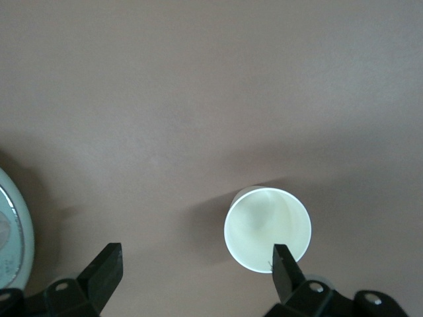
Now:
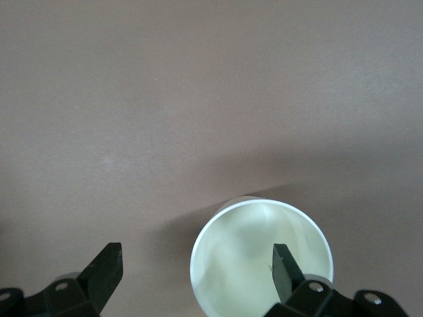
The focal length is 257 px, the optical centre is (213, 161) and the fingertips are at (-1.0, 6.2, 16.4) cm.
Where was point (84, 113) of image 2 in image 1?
[137, 127]
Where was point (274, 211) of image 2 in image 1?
[275, 196]
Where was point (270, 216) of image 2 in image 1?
[272, 200]
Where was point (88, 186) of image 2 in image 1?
[140, 180]
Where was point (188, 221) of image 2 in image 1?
[213, 204]
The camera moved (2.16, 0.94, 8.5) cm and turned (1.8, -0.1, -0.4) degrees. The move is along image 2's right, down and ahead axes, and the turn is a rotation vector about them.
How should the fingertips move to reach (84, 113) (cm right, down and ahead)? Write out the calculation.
In image 1: (137, 127)
Lens distortion: small
With the camera's turn undone = (137, 127) rotated by (-1.8, 0.1, 0.4) degrees = (138, 135)
Shift in x = 138 - 84 = 54 px
Pixels from centre = 138 - 213 = -75 px
Depth = (focal length * move right - pixels from centre * move ahead) / shift = (257 * 2.16 - (-75) * 8.5) / 54 = (555.12 - (-637.5)) / 54 = 1192.62 / 54 = 22.1 cm
Right of the camera = (x - centre x) * depth / focal length = (84 - 213) * 22.1 / 257 = -11.1 cm
Down from the camera = (y - centre y) * depth / focal length = (113 - 161) * 22.1 / 257 = -4.1 cm
Offset = (right, down, depth) - fingertips = (-11.1, -4.1, 22.1) - (-1.0, 6.2, 16.4) = (-10.1, -10.3, 5.7) cm
Is that point where the fingertips would close? no
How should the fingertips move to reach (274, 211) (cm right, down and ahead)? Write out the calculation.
In image 1: (275, 196)
Lens distortion: small
With the camera's turn undone = (275, 196) rotated by (-1.8, 0.1, 0.4) degrees = (275, 205)
Shift in y = 205 - 211 = -6 px, too small to triangulate
Depth by eye ~ 21.0 cm
Right of the camera = (x - centre x) * depth / focal length = (274 - 213) * 21.0 / 257 = 5.0 cm
Down from the camera = (y - centre y) * depth / focal length = (211 - 161) * 21.0 / 257 = 4.1 cm
Offset = (right, down, depth) - fingertips = (5.0, 4.1, 21.0) - (-1.0, 6.2, 16.4) = (6.0, -2.1, 4.6) cm
Is that point where the fingertips would close? no
